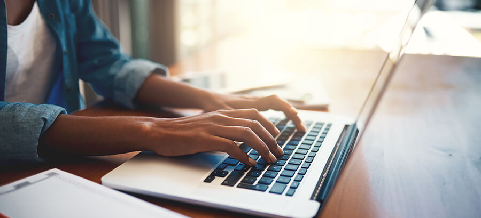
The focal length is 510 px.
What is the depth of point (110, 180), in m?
0.64
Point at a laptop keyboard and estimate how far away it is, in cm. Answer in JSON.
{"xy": [284, 164], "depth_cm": 68.7}
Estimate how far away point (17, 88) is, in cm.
100.3
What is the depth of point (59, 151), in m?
0.71
